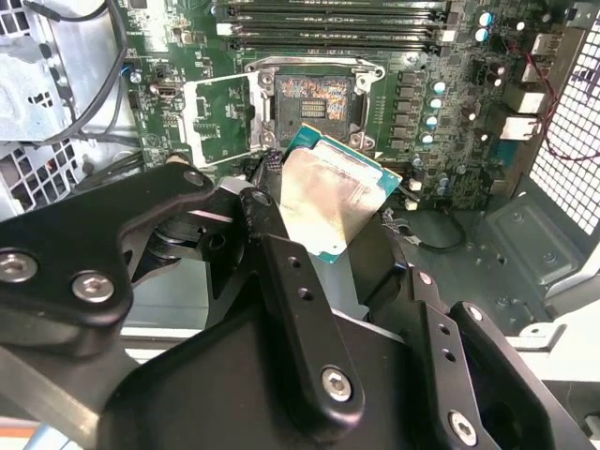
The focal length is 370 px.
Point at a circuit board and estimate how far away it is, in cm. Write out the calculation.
Location: (395, 79)
Edges: (131, 104), (501, 104)
Span in the image = 501 - 131 = 370 px
Physical span ≈ 28.4 cm
Distance = focal length × physical span / span in the image = 370 × 28.4 / 370 = 28.4 cm
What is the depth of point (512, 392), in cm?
8.8
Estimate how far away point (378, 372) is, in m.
0.08
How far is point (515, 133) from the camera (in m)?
0.27
